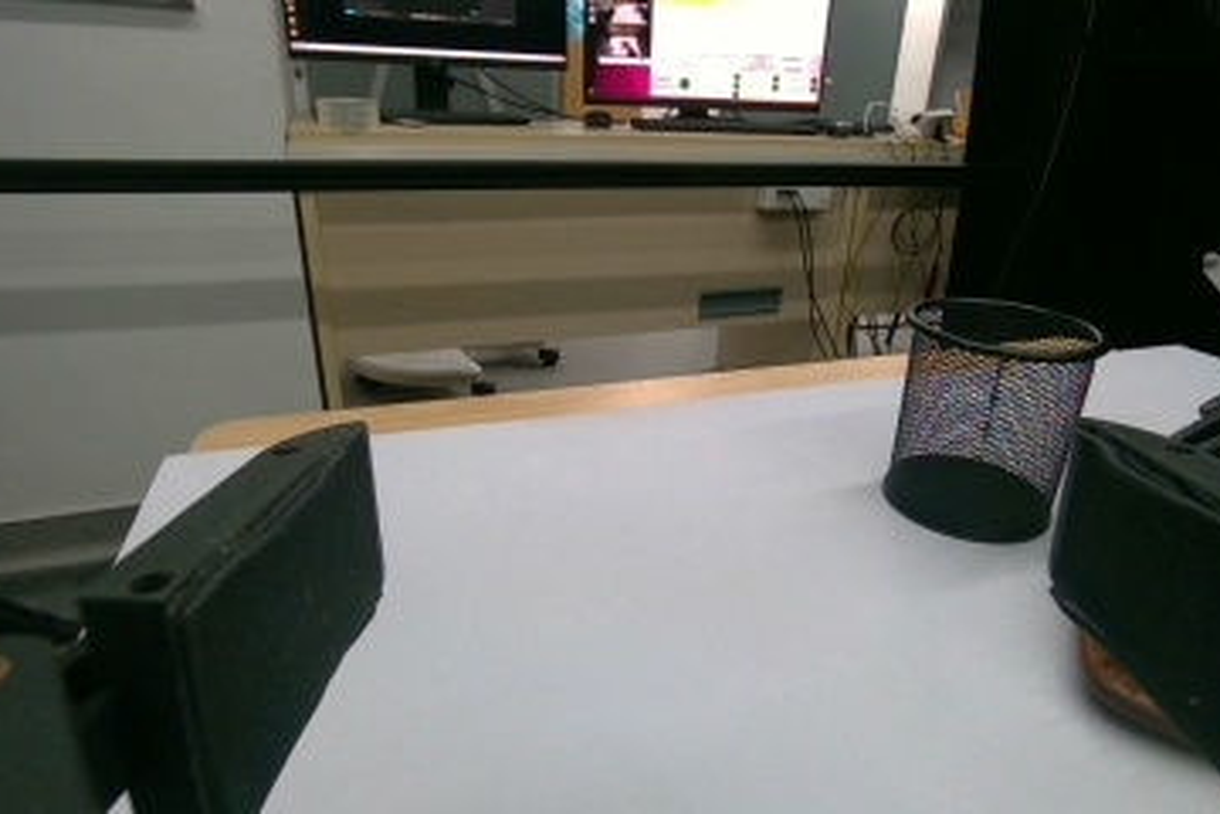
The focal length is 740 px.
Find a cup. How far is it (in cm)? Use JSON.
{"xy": [994, 415], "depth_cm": 33.0}
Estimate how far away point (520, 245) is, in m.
1.47
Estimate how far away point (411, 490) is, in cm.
37.9
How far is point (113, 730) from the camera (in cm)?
5.6
